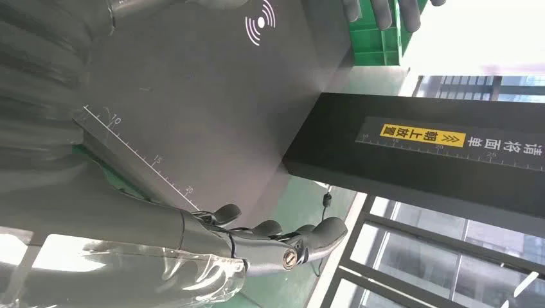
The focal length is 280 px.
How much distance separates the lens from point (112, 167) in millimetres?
223

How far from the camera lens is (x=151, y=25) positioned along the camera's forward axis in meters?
0.220

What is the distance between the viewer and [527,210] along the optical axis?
24.8 cm

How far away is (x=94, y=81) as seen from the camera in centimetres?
19.6

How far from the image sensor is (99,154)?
0.694ft
